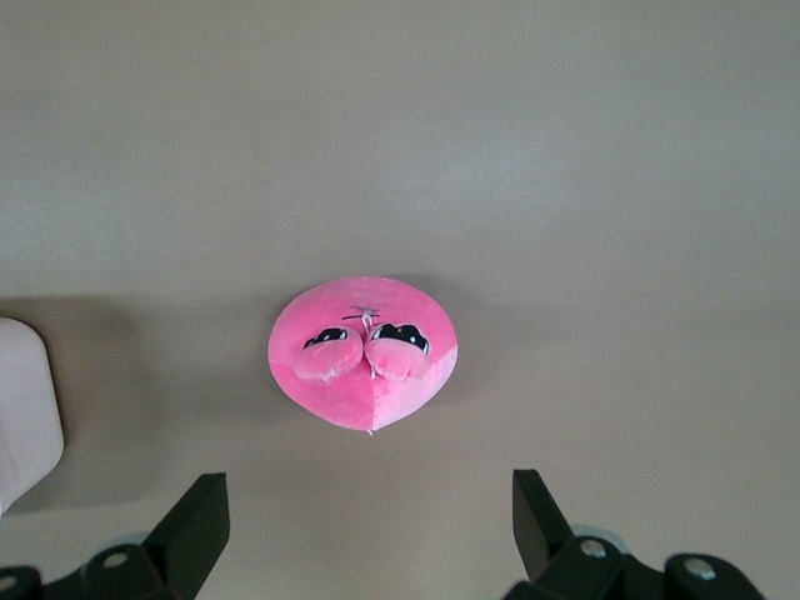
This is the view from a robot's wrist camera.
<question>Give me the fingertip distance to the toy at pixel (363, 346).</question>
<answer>9.3 inches</answer>
